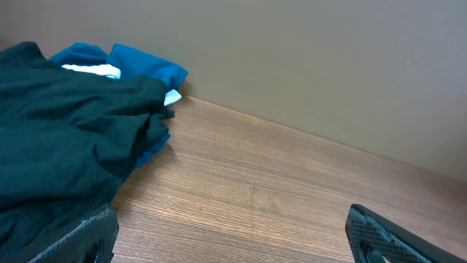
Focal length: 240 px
Q1. Exercise: find the lateral displacement from the fingertips to the black cloth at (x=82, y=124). Give it in metres. Round it.
A1. left by 0.19

Q2. What's the forward offset of the black cloth from the fingertips along the tool axis? Give it in metres. Round it.
A2. 0.20

